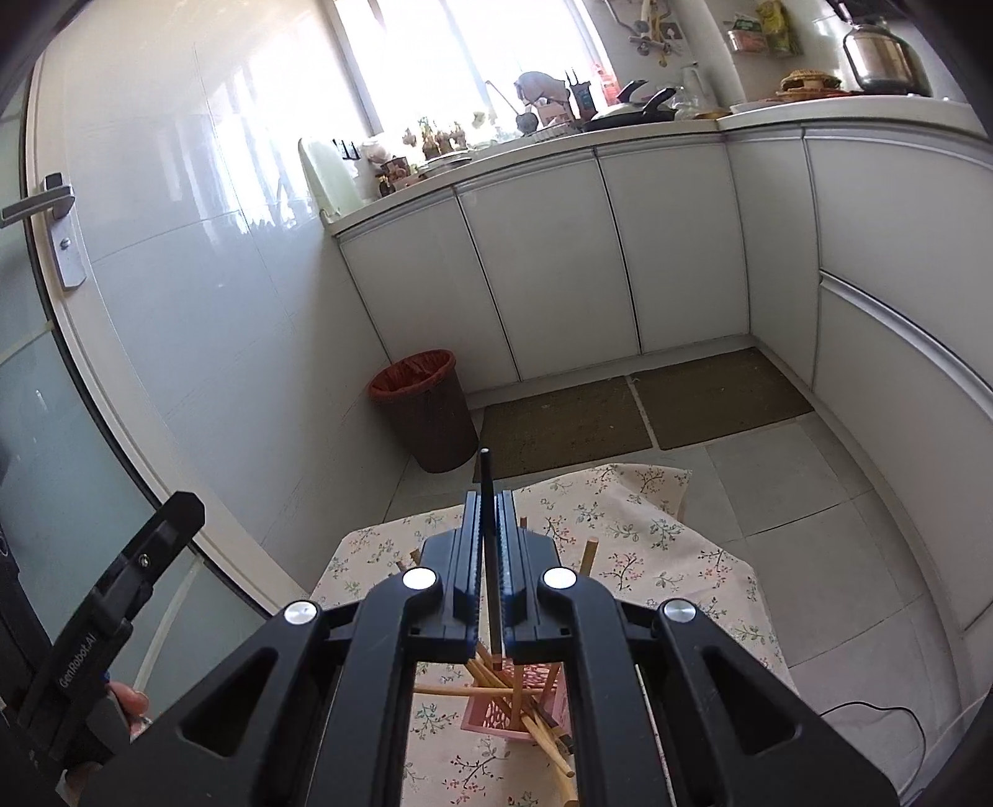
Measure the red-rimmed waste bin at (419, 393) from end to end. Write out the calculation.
Actual size ≈ 36.5 cm
Edges: (406, 357), (439, 472)
Size in pixels = sqrt((439 - 406)^2 + (472 - 357)^2) = 120 px
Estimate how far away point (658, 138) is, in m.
0.759
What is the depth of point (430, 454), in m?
1.084
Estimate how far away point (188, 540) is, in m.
0.111
